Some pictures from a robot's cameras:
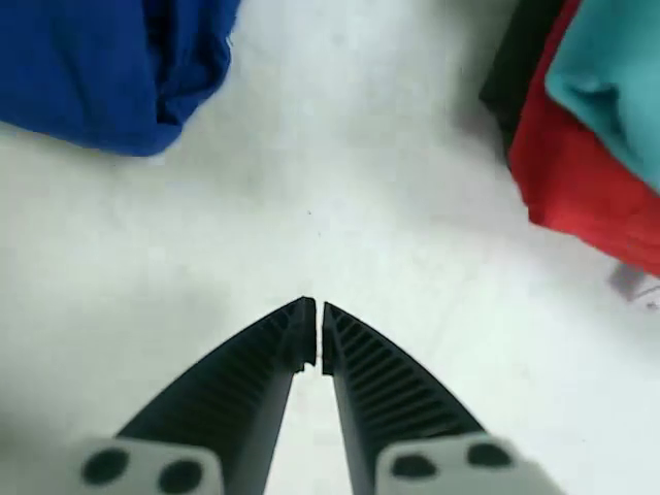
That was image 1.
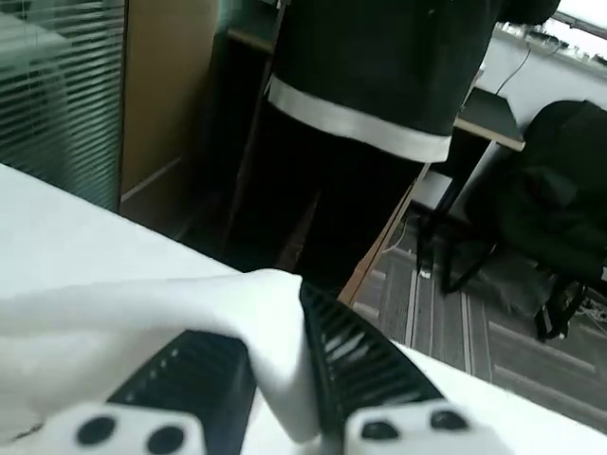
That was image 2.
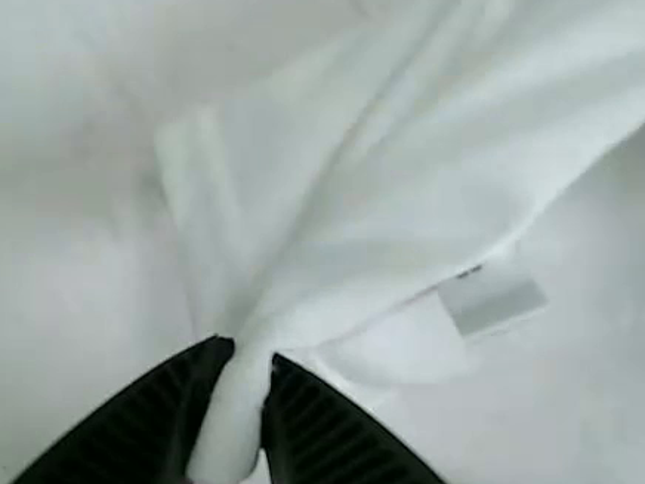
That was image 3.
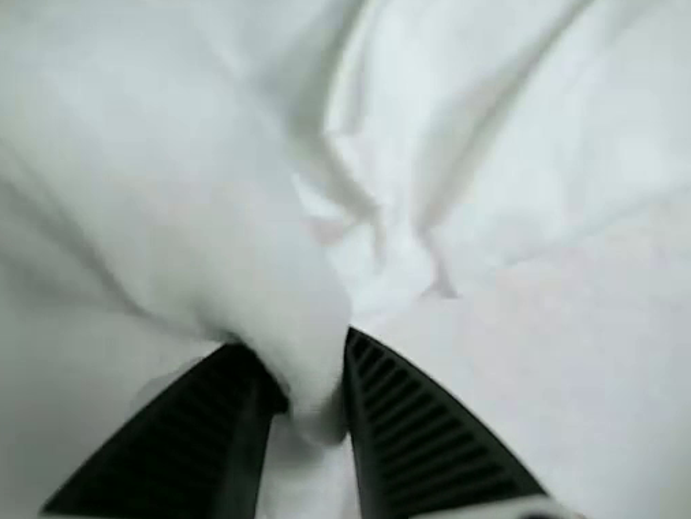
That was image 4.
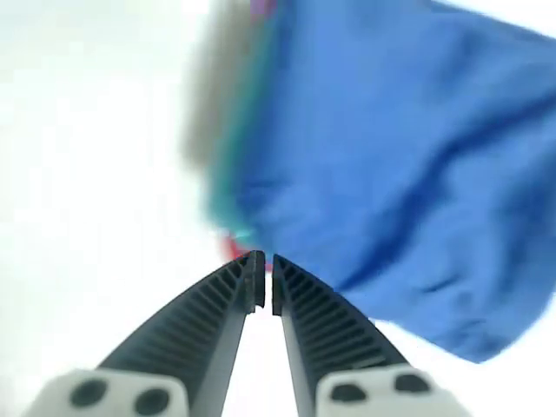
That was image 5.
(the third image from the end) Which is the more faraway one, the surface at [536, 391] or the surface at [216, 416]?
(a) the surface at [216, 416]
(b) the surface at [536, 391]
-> b
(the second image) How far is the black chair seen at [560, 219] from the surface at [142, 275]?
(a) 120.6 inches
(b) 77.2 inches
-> b
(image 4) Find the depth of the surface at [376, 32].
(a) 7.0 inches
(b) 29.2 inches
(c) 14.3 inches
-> a
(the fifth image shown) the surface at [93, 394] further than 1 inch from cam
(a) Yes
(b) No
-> a
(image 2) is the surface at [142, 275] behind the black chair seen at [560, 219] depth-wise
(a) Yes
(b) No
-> b
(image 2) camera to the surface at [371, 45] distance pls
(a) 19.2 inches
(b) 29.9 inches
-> b
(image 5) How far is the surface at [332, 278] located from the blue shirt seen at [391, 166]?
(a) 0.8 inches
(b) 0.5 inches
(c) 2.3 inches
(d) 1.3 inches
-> c
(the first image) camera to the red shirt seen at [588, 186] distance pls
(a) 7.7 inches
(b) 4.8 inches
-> b
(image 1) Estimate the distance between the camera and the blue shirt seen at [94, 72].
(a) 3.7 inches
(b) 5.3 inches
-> b
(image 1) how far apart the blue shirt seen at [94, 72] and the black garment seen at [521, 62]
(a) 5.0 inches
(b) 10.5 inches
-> a
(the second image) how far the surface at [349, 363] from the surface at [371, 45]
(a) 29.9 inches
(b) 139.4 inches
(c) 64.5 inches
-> a
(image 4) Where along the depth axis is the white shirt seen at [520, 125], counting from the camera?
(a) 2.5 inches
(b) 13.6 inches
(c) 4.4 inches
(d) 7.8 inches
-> d
